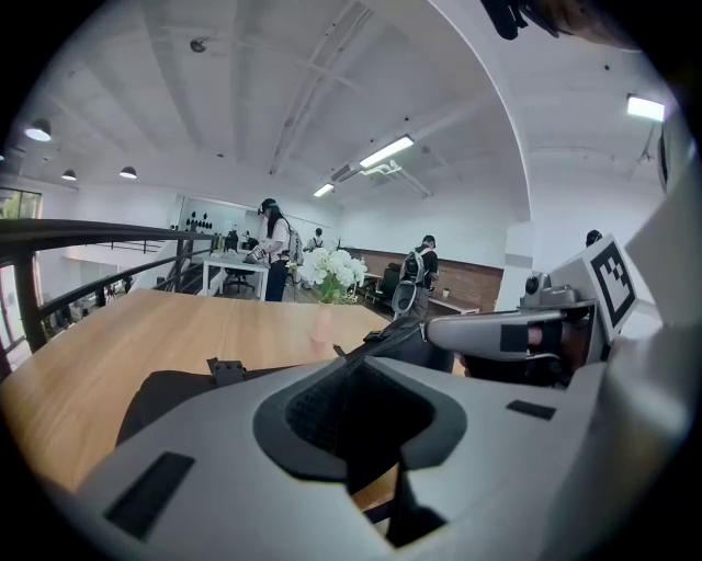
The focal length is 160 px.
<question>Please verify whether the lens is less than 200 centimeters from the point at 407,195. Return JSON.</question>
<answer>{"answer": false}</answer>
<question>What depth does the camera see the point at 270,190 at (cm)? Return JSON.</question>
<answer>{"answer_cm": 485.8}</answer>
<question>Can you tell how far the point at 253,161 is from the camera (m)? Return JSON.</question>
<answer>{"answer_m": 4.083}</answer>
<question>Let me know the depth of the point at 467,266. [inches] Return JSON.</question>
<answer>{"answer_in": 99.7}</answer>
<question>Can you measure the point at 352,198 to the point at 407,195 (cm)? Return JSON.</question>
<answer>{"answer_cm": 234.4}</answer>
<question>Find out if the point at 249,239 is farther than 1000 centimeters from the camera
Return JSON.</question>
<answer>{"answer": false}</answer>
